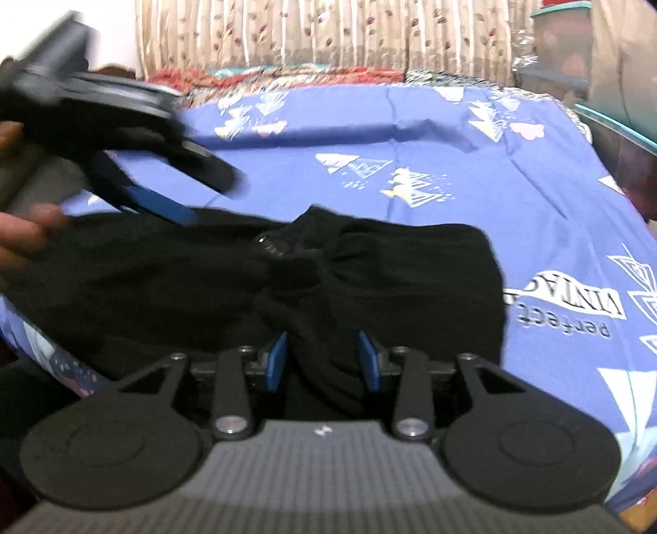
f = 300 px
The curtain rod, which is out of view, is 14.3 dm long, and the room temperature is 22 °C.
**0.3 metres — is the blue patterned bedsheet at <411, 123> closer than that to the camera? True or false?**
false

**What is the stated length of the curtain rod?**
The curtain rod is stated to be 14.3 dm long.

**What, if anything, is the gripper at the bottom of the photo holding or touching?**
The gripper appears to be touching or pinching the black fabric item between its blue-tipped jaws.

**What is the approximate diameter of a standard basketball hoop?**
About 46 centimetres (18 inches)

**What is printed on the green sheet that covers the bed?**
The sheet is blue, with white triangles, hearts and lettering.

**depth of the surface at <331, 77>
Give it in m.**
0.849

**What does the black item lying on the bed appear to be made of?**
Fabric

